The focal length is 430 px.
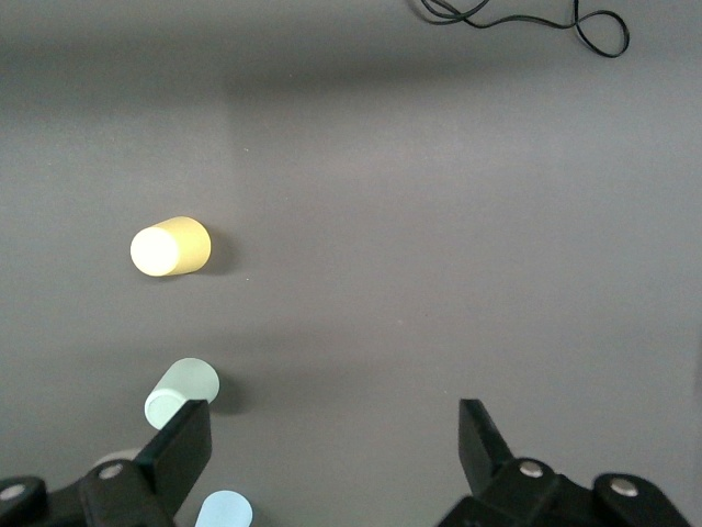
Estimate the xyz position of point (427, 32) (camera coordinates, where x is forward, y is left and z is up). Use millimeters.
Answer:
(535, -93, 296)

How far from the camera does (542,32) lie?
537 mm

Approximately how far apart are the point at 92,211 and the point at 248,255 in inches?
8.43

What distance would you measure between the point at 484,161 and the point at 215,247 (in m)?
0.38

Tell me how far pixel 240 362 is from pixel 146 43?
0.43 m

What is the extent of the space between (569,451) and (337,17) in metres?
0.68

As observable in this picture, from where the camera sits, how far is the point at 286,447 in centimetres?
61.2

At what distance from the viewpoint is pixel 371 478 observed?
62.0cm

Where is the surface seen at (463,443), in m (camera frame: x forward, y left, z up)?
(0.144, -0.037, -0.061)

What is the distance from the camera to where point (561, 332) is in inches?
23.33

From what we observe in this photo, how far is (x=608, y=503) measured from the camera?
0.09 meters

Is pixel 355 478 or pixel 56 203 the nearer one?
pixel 56 203

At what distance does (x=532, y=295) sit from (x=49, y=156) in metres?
0.67

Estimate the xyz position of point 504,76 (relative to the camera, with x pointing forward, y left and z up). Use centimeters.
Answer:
(54.4, -19.4, 24.3)

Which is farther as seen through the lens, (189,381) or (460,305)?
(460,305)

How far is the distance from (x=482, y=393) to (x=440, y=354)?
0.09 meters

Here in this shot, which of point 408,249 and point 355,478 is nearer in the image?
point 408,249

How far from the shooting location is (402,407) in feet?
1.99

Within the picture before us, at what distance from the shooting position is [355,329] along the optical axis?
0.59m

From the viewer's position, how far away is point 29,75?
0.54m

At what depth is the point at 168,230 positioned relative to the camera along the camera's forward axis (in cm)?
49.4
